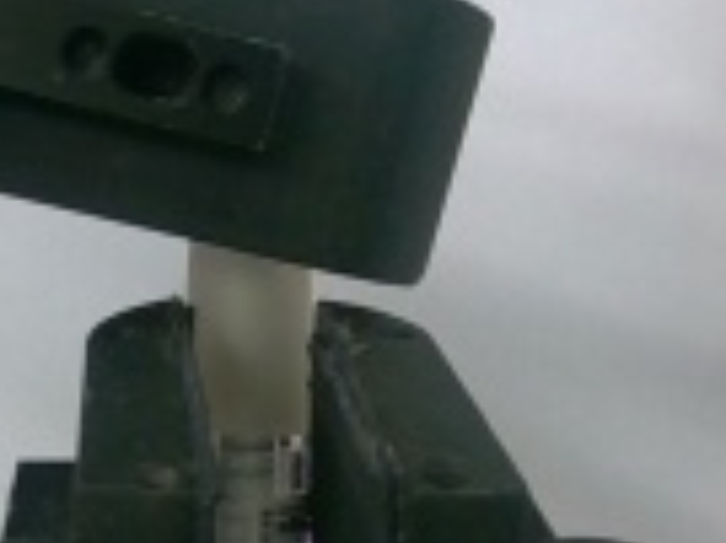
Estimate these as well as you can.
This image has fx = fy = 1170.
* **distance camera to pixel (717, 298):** 23 centimetres.
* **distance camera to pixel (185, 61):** 9 centimetres.
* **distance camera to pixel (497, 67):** 28 centimetres.
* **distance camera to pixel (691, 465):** 22 centimetres.
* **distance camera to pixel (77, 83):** 8 centimetres.
